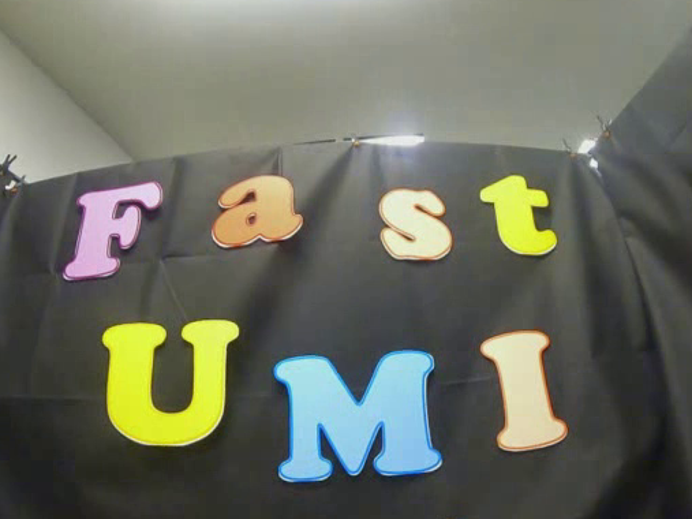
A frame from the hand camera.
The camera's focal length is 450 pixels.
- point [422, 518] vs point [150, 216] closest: point [422, 518]
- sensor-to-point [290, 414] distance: 88.2 cm
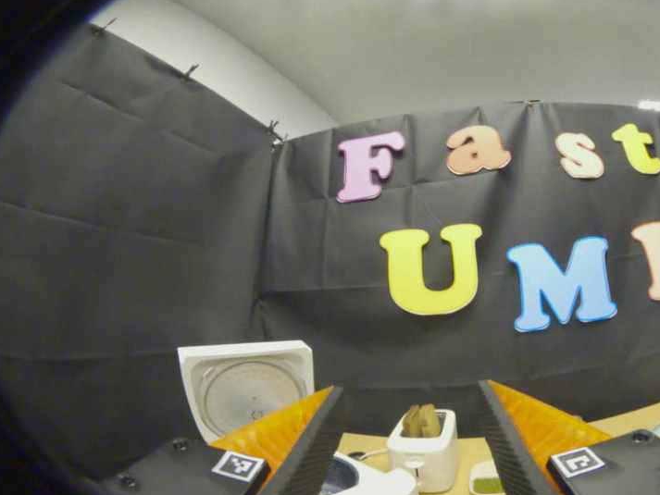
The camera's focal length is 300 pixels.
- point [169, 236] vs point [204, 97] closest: point [169, 236]
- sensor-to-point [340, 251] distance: 113.2 cm
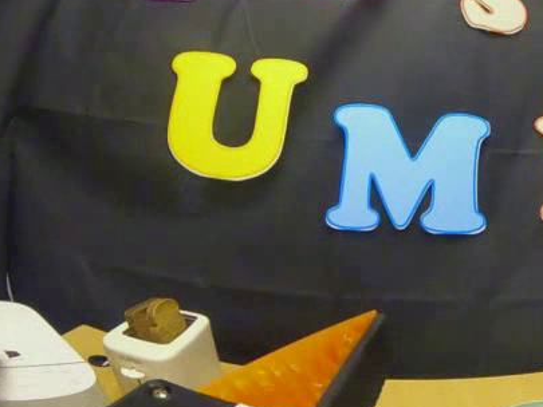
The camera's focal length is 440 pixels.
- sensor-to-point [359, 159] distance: 92.5 cm
